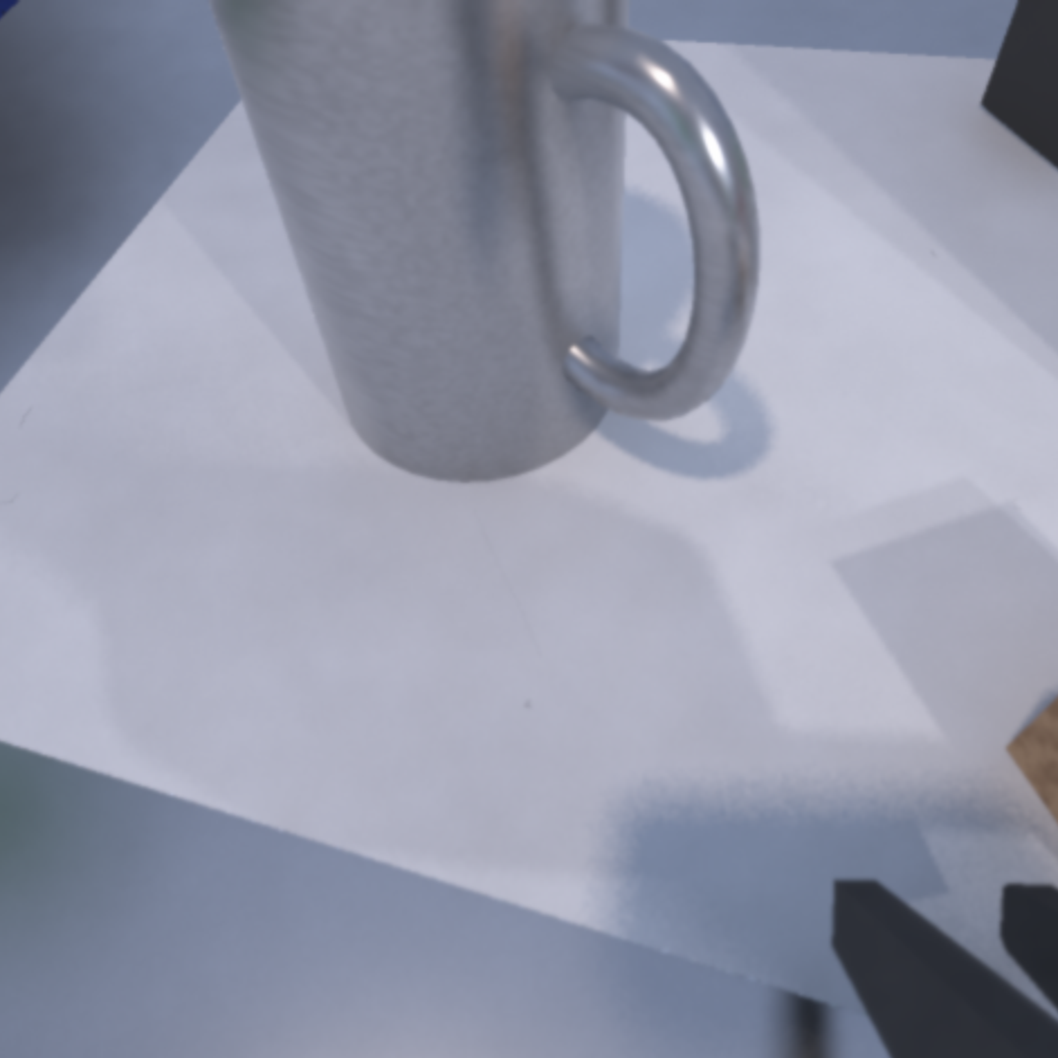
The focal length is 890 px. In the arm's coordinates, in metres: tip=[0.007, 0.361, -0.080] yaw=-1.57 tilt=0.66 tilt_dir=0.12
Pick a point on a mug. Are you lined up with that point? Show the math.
Mug: at (488, 214)
Going straight down, the gripper lands at: (906, 931)
Error right in the image ~ -0.063 m
Error up in the image ~ 0.096 m
Image right, in the arm's axes = (cos(yaw), sin(yaw)) = (cos(-1.57), sin(-1.57)) = (0.001, -1.000)
Image up, in the arm's axes = (-sin(yaw), cos(yaw)) = (1.000, 0.001)
Move = error right * image right + error up * image up = -0.063 * (0.001, -1.000) + 0.096 * (1.000, 0.001) = (0.096, 0.063) m
New position = tip + move = (0.007, 0.361) + (0.096, 0.063) = (0.103, 0.424) m
Distance to move = sqrt(0.096**2 + 0.063**2) = 0.115 m
Lined up (within 0.02 m)? 0.115 >= 0.02, so no
